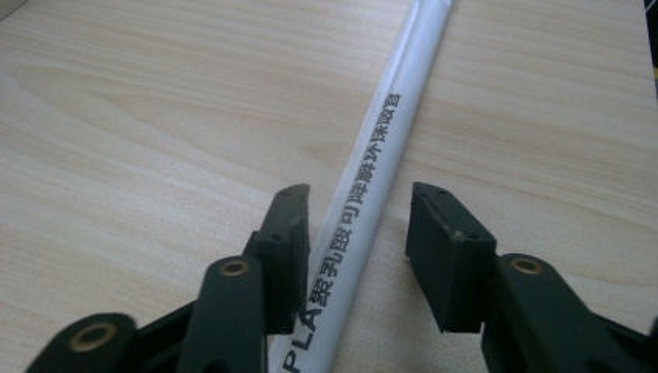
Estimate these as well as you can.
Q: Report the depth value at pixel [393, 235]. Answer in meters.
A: 0.117
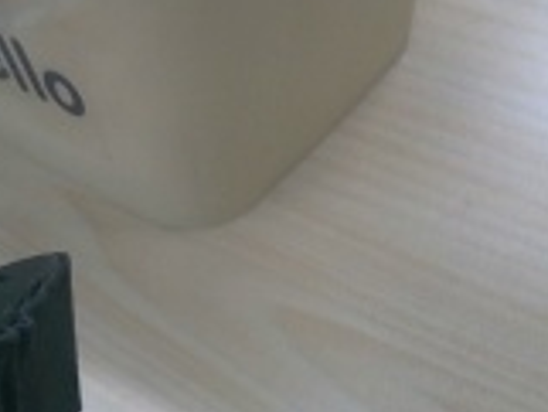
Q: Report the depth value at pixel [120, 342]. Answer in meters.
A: 0.206
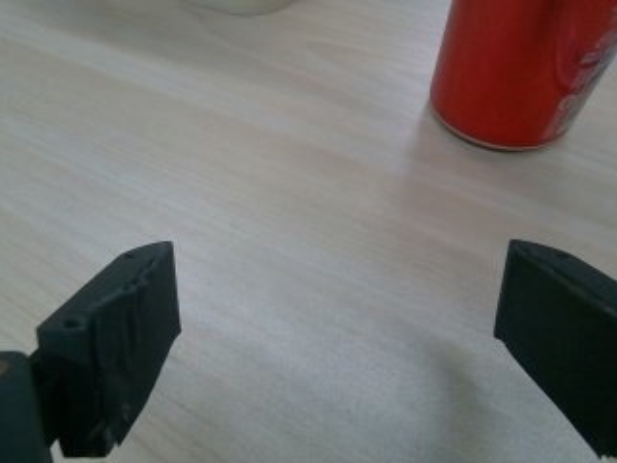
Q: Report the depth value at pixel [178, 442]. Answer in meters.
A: 0.106
